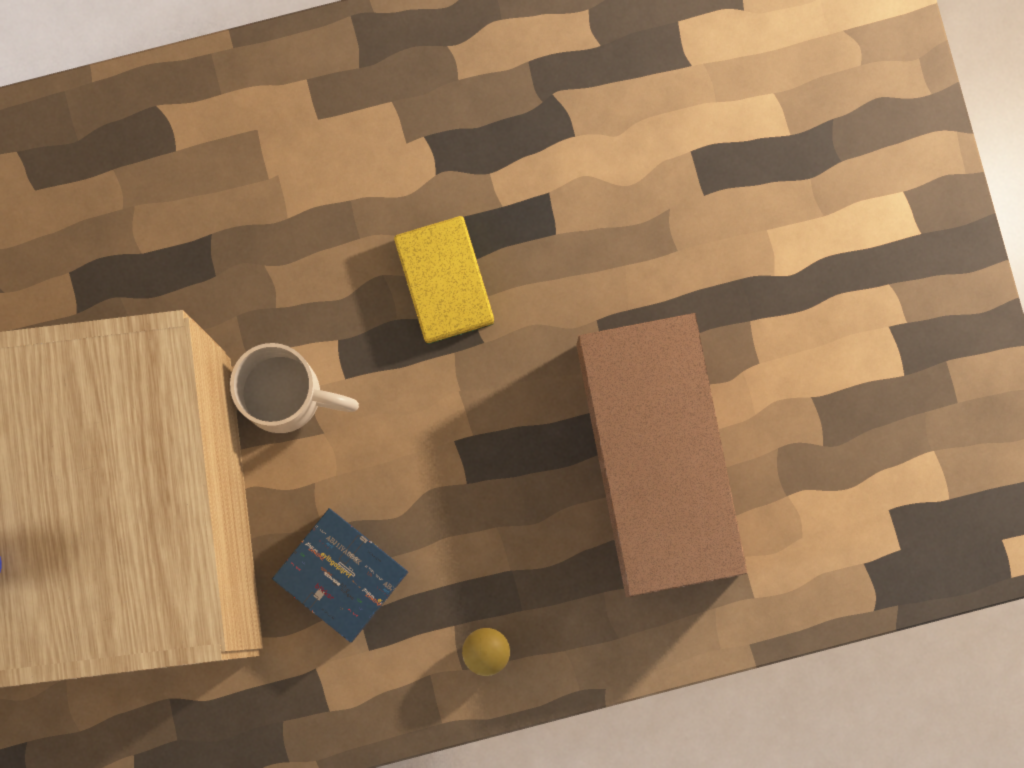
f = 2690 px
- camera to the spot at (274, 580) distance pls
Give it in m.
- 2.22 meters
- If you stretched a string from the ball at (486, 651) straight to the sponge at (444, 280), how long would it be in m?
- 0.31 meters
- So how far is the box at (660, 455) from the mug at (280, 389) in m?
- 0.33 meters
